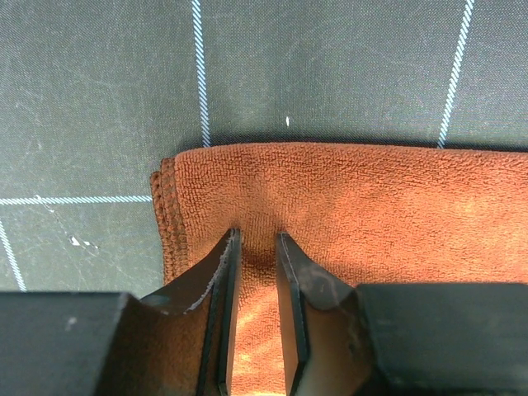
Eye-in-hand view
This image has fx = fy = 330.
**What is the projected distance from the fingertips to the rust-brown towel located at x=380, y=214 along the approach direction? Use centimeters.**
0.9 centimetres

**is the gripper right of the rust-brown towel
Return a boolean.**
False

